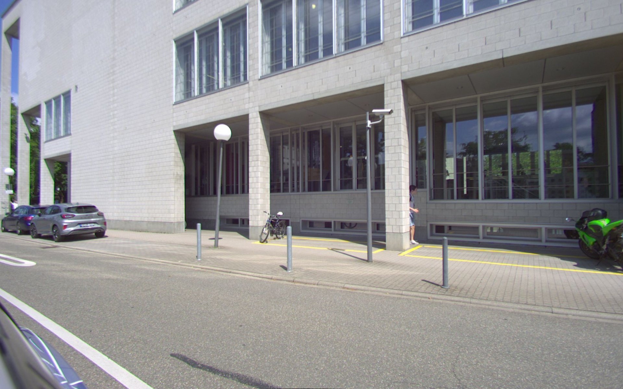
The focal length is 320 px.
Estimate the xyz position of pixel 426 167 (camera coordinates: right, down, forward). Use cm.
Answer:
(405, -84, 1098)

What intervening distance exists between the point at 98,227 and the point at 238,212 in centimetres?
598

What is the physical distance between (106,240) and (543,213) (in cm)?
1632

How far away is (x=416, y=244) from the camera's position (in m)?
10.3

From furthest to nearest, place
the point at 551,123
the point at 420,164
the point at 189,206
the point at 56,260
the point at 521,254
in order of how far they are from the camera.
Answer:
the point at 189,206, the point at 551,123, the point at 420,164, the point at 56,260, the point at 521,254

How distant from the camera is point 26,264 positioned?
8501 millimetres

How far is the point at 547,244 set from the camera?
9250mm

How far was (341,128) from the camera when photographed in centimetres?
1356

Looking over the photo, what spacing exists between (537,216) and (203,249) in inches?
404

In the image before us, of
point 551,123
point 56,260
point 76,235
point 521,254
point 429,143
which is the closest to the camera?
point 521,254

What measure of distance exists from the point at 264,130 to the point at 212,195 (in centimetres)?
1046

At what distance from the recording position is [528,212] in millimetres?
9487

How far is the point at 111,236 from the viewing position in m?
15.6

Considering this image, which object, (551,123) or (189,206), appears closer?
(551,123)

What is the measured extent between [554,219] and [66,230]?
55.8 feet

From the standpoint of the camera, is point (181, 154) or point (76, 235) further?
point (181, 154)

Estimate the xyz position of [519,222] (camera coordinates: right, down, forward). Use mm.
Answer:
(6324, 835, 9607)

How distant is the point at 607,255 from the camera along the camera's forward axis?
672 centimetres

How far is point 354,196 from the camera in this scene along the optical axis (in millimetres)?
12661

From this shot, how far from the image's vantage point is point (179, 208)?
15.3m

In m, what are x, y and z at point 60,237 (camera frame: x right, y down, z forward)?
(-9.77, 1.69, 12.84)

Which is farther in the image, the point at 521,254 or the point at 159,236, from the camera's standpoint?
the point at 159,236

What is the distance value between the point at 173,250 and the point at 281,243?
362 cm
